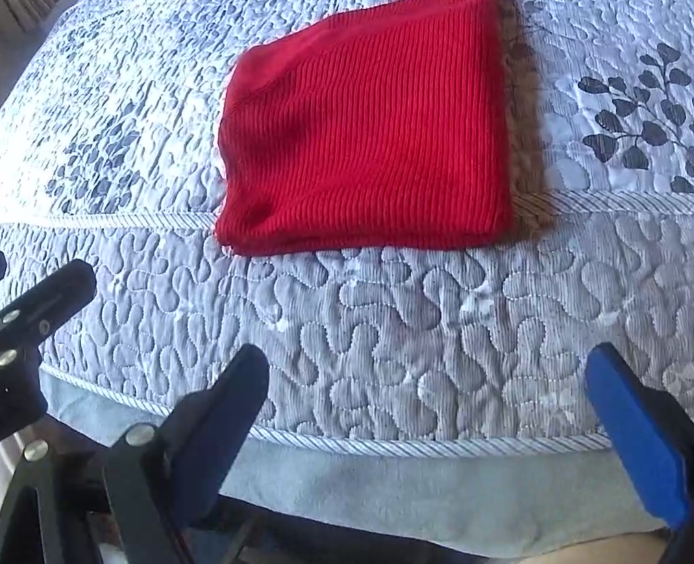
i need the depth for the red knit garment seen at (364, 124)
About 0.283 m.
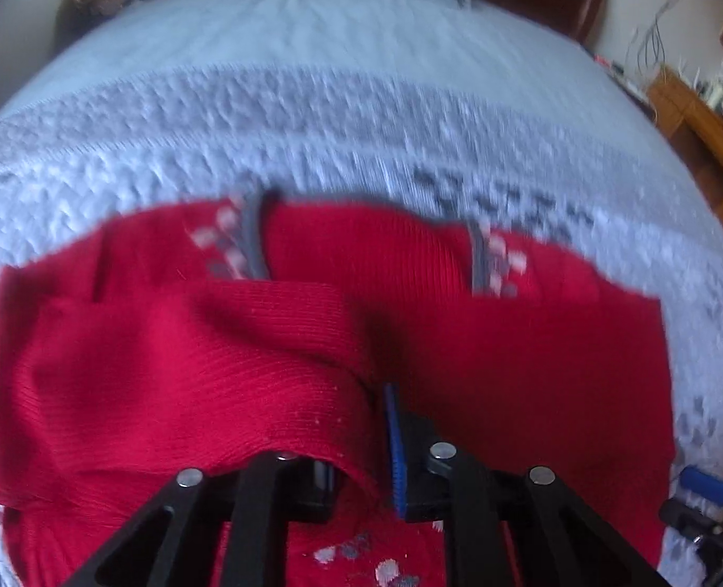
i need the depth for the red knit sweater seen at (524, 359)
About 0.160 m.
